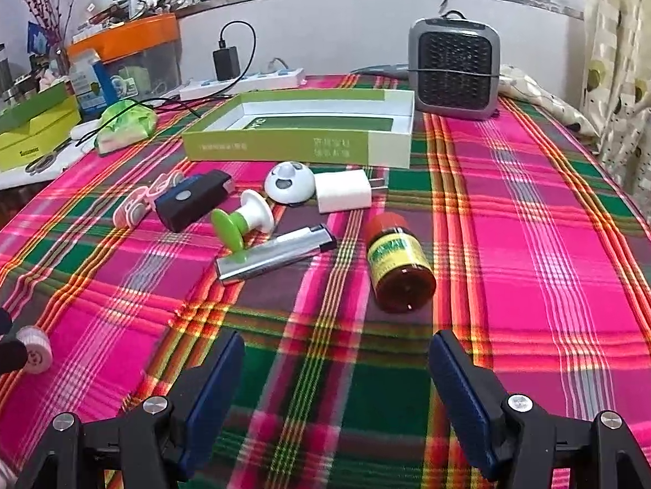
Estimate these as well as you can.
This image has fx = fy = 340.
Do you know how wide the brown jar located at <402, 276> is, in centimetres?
2.9 centimetres

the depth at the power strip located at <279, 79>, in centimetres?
55.3 centimetres

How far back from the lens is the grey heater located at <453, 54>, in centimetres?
34.2 centimetres

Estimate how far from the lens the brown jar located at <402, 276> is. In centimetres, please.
16.0 centimetres

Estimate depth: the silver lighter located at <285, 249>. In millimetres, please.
209 millimetres

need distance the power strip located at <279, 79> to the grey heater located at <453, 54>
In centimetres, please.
32.9 centimetres

